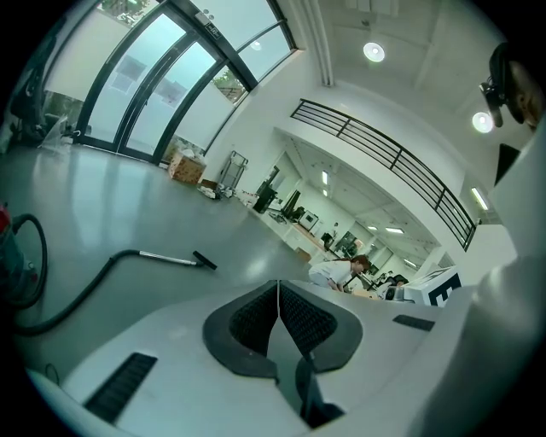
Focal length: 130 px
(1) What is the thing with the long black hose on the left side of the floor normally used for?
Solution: Vacuuming floors
(2) Next: the nozzle at pixel 205,261 or pixel 324,101, which is closer to the camera?
Solution: the nozzle at pixel 205,261
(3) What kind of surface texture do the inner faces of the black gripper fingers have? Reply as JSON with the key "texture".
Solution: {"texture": "grid-like"}
(4) How far is pixel 324,101 located from pixel 281,218 in m? No need to be exact.
Solution: 5.0 meters
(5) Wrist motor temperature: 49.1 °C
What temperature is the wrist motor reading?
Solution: The wrist motor is reading 49.1 °C.
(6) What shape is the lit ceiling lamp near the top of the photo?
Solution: The lamp near the top looks round.
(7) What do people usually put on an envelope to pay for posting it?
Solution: A postage stamp
